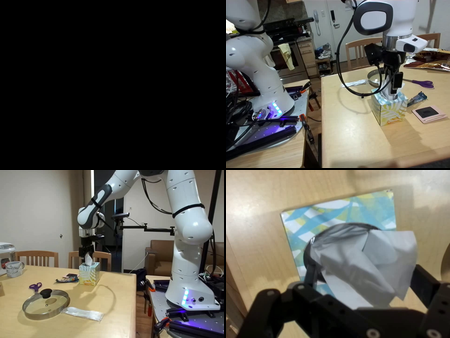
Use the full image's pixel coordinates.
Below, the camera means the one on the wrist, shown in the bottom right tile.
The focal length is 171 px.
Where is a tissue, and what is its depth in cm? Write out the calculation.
Position in the image: (354, 261)
Opposite edges: (320, 265), (415, 265)
Size in pixels = 415 − 320 = 95 px
True size ≈ 8.5 cm
Depth = focal length × true size ÷ size in pixels = 171 × 8.5 ÷ 95 = 15.3 cm
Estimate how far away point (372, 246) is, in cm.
16.2
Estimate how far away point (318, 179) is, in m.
0.277
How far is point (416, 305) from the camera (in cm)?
36.1
